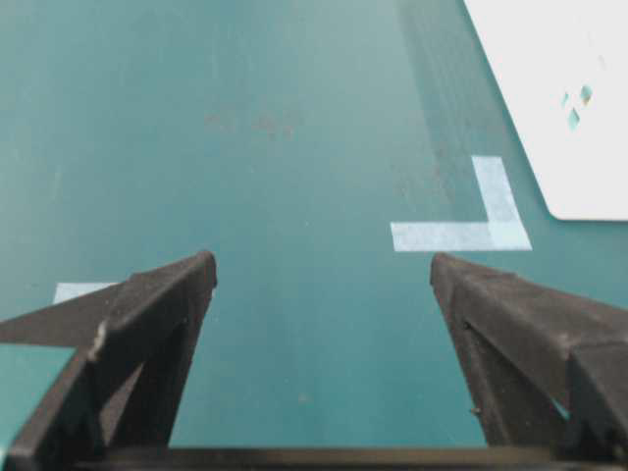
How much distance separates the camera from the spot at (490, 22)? 16.6 inches
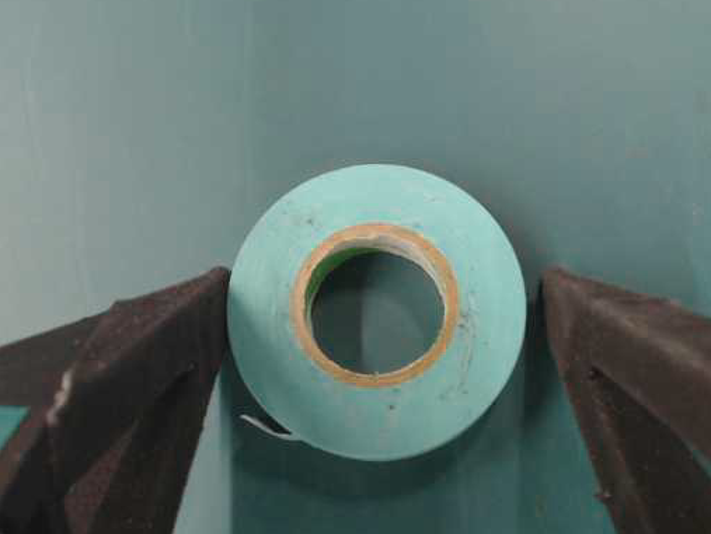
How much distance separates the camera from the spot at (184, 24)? 7.5 inches
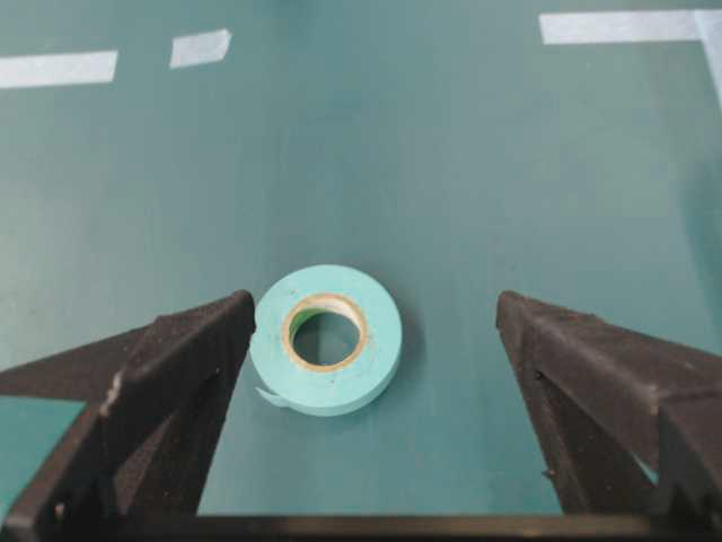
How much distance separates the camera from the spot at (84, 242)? 11.4 inches
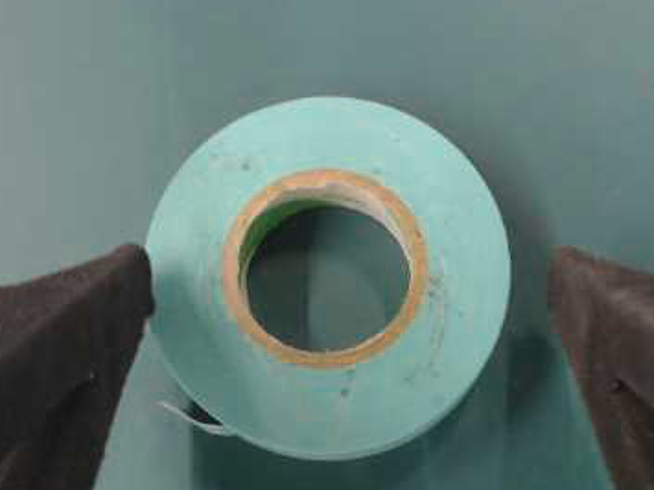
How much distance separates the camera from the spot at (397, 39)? 7.7 inches
